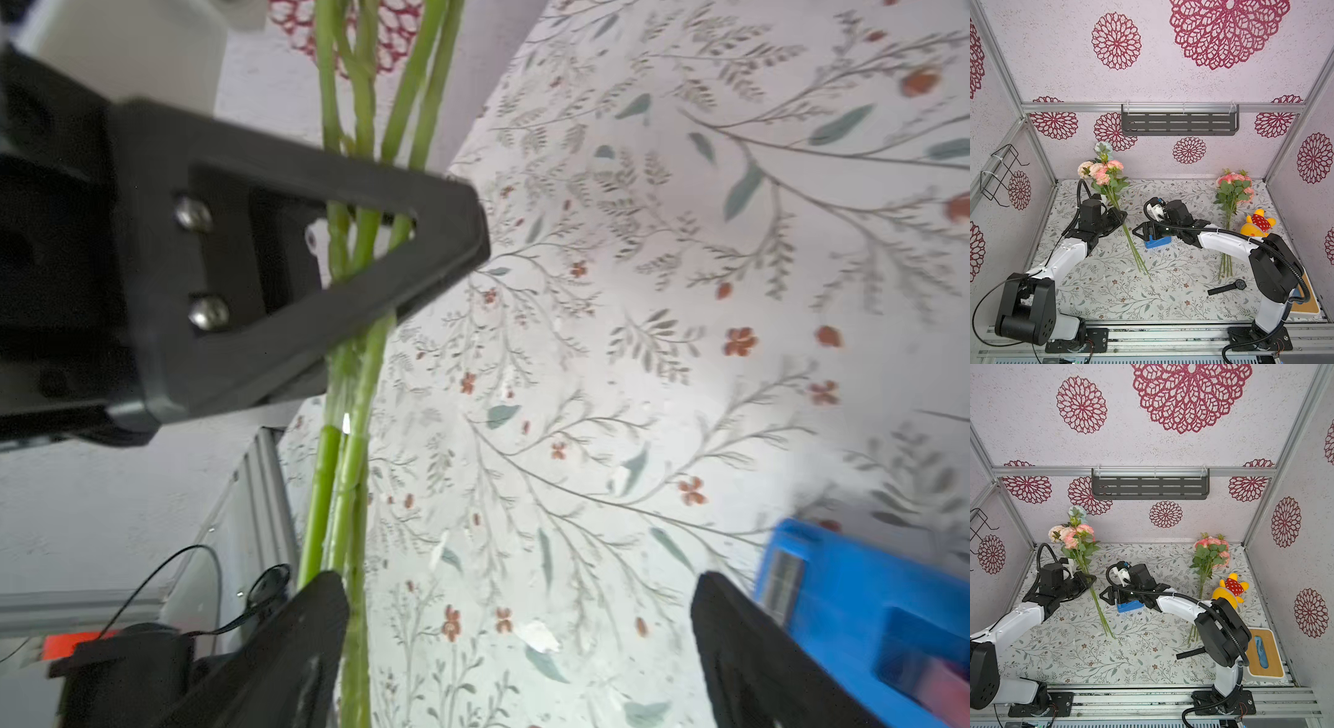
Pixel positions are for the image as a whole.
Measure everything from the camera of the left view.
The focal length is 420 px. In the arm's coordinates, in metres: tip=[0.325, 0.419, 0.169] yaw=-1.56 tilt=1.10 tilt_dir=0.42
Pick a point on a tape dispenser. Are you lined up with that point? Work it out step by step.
Tape dispenser: pixel (933, 608)
Spot straight below the gripper: (713, 602)
Error right in the picture ~ 0.076 m
Error up in the picture ~ -0.001 m
Picture right, in the arm's axes = (cos(yaw), sin(yaw)) = (cos(-1.56), sin(-1.56)) = (0.011, -1.000)
Picture up, in the arm's axes = (-sin(yaw), cos(yaw)) = (1.000, 0.011)
Move = error right * picture right + error up * picture up = 0.076 * (0.011, -1.000) + (-0.001) * (1.000, 0.011) = (0.000, -0.076) m
Target = tip + move = (0.325, 0.419) + (0.000, -0.076) = (0.325, 0.343) m
Distance to move = sqrt(0.000**2 + (-0.076)**2) = 0.076 m
Lined up (within 0.02 m)? 0.076 >= 0.02, so no
